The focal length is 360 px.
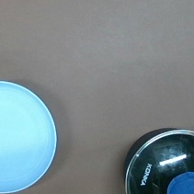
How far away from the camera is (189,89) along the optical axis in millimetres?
642

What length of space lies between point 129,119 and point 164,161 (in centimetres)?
11.9

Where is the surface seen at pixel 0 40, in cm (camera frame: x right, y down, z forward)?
(-17.3, -10.0, 63.2)

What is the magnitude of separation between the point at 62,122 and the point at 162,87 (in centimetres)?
18.9

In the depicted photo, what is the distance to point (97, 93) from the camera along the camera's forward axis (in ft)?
2.102

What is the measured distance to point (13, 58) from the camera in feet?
2.082

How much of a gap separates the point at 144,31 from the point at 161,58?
2.15 inches

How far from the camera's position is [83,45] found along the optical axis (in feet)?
2.089

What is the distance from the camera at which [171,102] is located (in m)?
0.642

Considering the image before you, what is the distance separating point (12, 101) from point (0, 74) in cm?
5.6

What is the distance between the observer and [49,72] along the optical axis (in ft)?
2.092

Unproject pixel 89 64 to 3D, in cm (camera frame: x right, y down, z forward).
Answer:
(-1.4, -5.6, 63.8)

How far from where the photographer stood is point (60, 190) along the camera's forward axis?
2.103 ft

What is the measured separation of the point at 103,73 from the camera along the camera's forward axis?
0.640 m

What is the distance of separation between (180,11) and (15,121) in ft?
1.138

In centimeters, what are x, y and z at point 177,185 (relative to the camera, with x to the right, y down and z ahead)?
(12.3, 13.5, 54.5)

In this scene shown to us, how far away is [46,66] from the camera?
637 millimetres

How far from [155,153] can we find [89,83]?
0.176 m
